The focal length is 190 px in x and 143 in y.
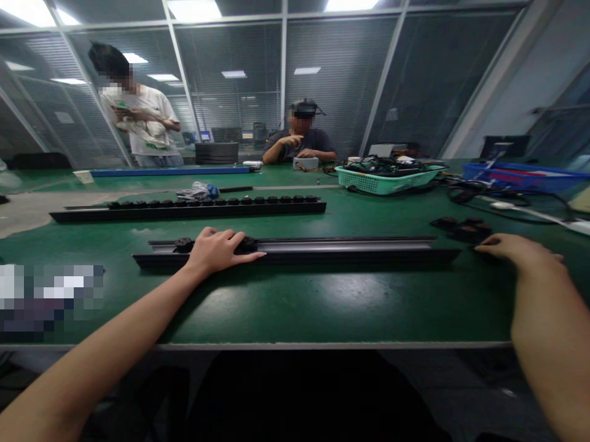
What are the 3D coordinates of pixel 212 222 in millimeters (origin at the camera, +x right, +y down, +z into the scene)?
(-255, 7, 559)

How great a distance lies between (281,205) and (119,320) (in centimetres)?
52.3

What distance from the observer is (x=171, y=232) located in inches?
19.46

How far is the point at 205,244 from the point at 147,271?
0.18 meters

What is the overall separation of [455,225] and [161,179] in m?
1.48

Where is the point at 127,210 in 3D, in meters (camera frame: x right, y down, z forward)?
(-0.548, -0.049, 0.551)

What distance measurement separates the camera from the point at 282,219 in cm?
60.7

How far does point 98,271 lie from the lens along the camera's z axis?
317 millimetres

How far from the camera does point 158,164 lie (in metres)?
1.58

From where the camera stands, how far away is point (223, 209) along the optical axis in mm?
601

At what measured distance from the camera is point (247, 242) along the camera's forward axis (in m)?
0.36

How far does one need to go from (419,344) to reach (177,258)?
0.41 meters

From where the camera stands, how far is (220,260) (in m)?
0.31

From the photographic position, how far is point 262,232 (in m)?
0.52

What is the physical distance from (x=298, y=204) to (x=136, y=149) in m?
1.74

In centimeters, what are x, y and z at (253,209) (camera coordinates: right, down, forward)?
(-13.9, -4.8, 61.7)

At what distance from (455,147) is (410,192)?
2.82 meters

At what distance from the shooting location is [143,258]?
0.33m
